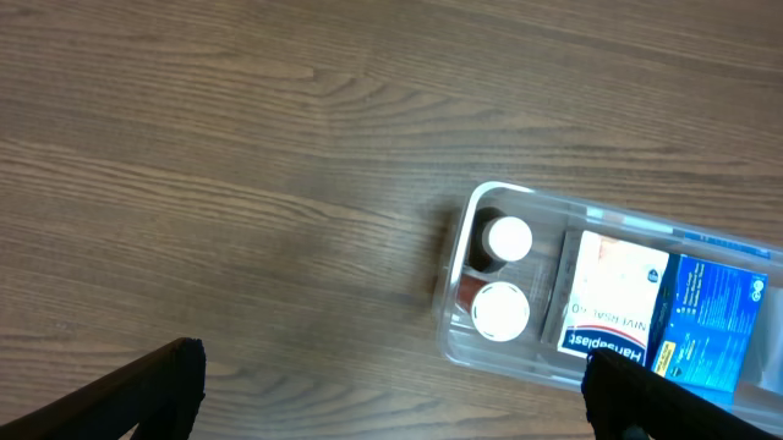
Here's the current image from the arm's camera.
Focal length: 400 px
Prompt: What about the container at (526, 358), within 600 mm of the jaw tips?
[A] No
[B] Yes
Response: B

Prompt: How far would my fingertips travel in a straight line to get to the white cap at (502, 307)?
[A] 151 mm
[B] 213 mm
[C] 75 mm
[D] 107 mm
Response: A

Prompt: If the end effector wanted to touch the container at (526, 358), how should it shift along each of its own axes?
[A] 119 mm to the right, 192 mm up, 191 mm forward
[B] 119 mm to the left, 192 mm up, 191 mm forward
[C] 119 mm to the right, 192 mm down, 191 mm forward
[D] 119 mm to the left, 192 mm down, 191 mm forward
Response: C

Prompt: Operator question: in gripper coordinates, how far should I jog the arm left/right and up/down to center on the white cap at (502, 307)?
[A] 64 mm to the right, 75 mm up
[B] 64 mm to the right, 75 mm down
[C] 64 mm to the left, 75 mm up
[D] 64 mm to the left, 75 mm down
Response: B

